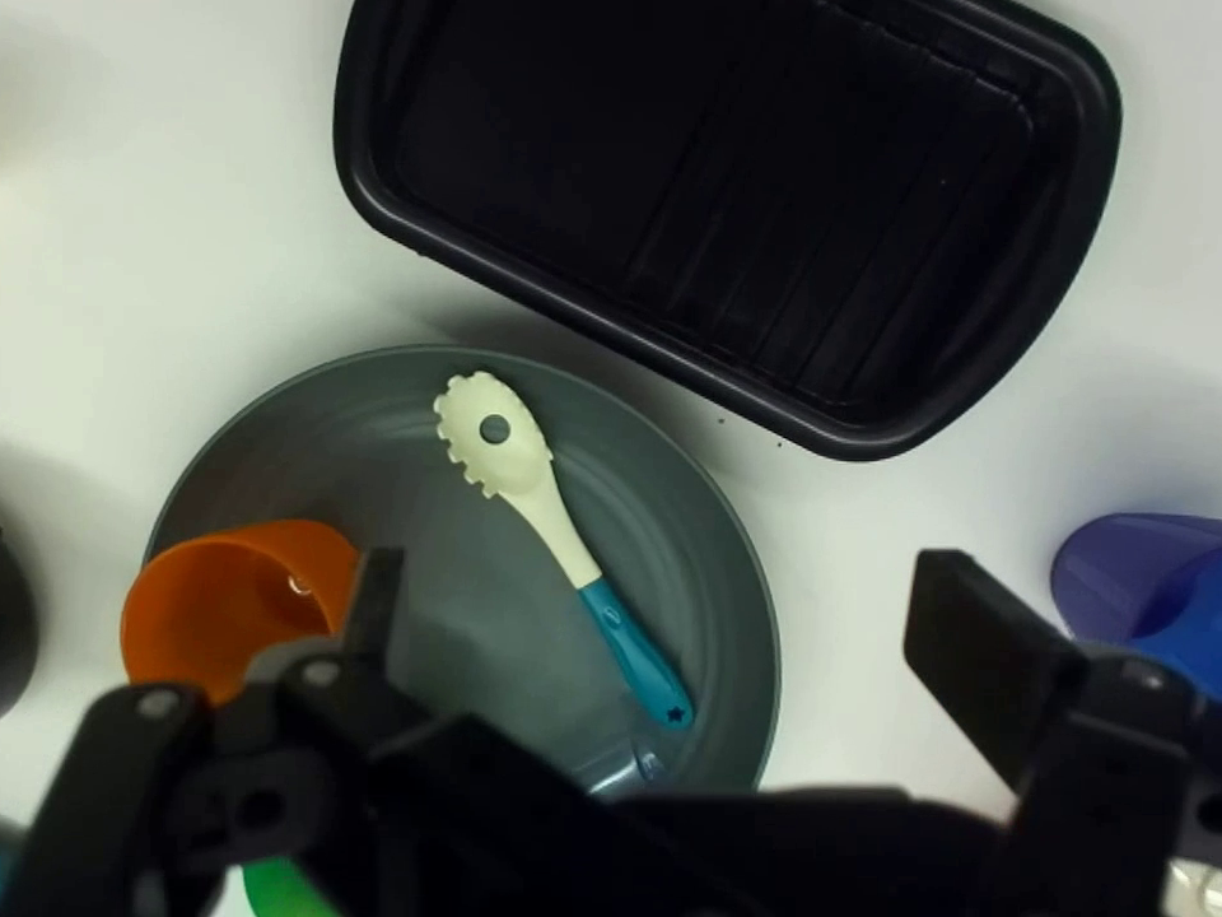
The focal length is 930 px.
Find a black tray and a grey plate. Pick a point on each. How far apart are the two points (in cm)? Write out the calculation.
Black tray: pixel (726, 191), depth ≈ 34.1 cm
Grey plate: pixel (432, 451), depth ≈ 37.2 cm
Gap across the image ≈ 14.4 cm
Depth gap = 37.2 − 34.1 = 3.1 cm
Straight-line distance = √(gap across the image² + depth gap²) = √(14.4² + 3.1²) = 14.7 cm
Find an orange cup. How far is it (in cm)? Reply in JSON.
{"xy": [215, 610], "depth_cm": 36.2}
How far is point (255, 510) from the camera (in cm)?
38.0
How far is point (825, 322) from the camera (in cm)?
34.4
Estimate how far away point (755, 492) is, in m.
0.36
